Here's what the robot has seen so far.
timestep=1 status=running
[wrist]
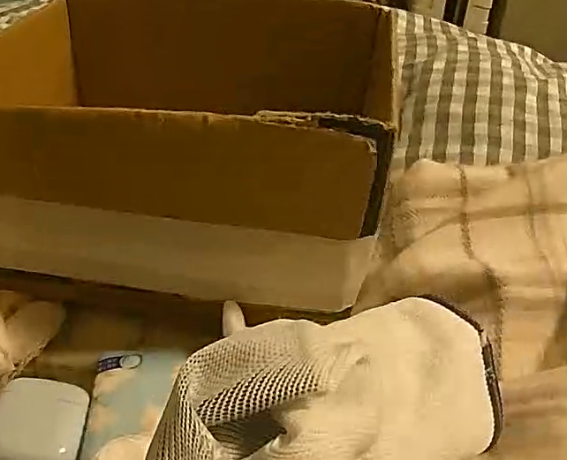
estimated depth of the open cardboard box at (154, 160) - 0.19 meters
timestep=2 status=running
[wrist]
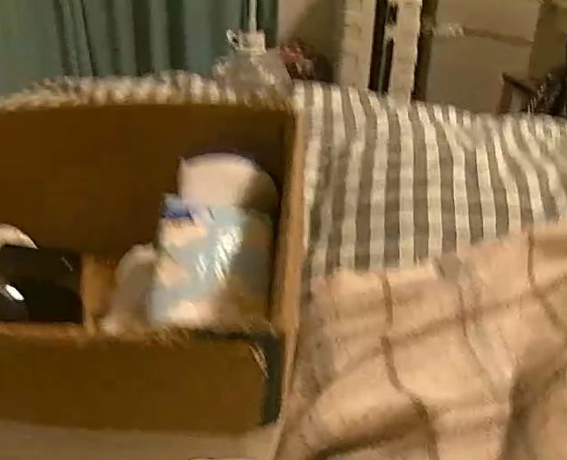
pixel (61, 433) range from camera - 0.18 meters
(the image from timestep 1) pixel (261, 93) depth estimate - 0.37 meters
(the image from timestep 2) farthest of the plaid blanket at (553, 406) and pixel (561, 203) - pixel (561, 203)
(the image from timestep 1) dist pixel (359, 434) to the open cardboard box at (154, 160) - 0.13 meters
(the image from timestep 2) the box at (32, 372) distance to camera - 0.16 meters
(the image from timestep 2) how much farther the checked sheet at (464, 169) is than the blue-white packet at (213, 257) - 0.13 meters
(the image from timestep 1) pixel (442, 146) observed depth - 0.36 meters
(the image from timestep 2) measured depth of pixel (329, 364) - 0.25 meters
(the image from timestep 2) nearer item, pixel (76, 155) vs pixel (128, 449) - pixel (128, 449)
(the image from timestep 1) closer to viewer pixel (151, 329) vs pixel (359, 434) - pixel (359, 434)
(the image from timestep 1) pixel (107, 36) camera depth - 0.35 meters
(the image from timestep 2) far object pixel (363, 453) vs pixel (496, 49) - pixel (496, 49)
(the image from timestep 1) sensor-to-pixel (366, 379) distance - 0.12 meters
